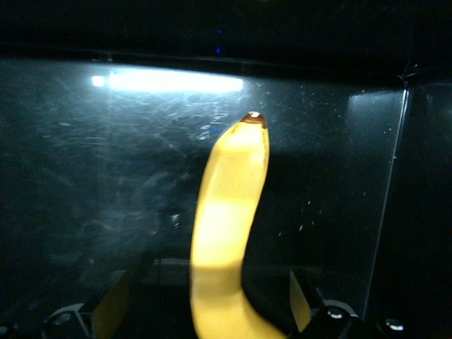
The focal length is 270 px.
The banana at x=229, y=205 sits 4.5 cm from the gripper's fingertips.
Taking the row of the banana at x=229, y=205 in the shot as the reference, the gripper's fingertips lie below it.
